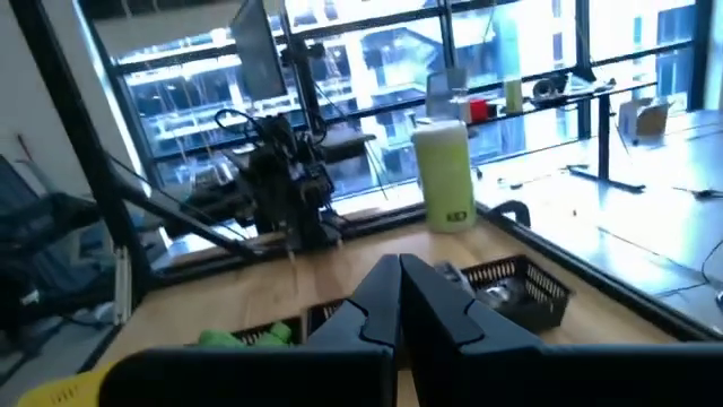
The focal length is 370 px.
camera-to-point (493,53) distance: 3.72 m
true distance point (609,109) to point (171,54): 3.70 m
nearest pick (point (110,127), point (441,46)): Point (110,127)
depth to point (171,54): 3.21 m
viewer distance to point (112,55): 3.07 m
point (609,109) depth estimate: 2.86 m
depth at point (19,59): 2.83 m
